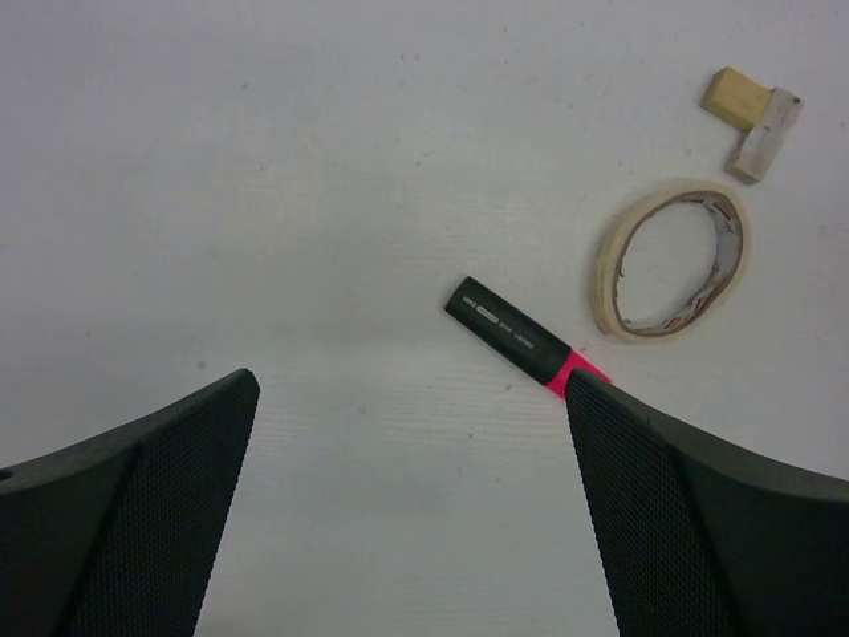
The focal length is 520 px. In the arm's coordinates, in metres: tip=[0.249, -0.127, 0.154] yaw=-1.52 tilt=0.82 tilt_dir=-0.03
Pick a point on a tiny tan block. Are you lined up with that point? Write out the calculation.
Tiny tan block: at (738, 100)
Spot straight below the gripper: (391, 359)
Gap right in the picture ≈ 0.198 m
Gap up in the picture ≈ 0.150 m
Picture right, in the arm's axes = (cos(yaw), sin(yaw)) = (cos(-1.52), sin(-1.52)) = (0.051, -0.999)
Picture up, in the arm's axes = (-sin(yaw), cos(yaw)) = (0.999, 0.051)
Move = gap right · picture right + gap up · picture up = 0.198 · (0.051, -0.999) + 0.150 · (0.999, 0.051) = (0.160, -0.190) m
Goal = tip + move = (0.249, -0.127) + (0.160, -0.190) = (0.409, -0.317) m
Distance to move = √(0.160² + (-0.190)²) = 0.248 m
Lined up (within 0.02 m)? 0.248 ≥ 0.02, so no
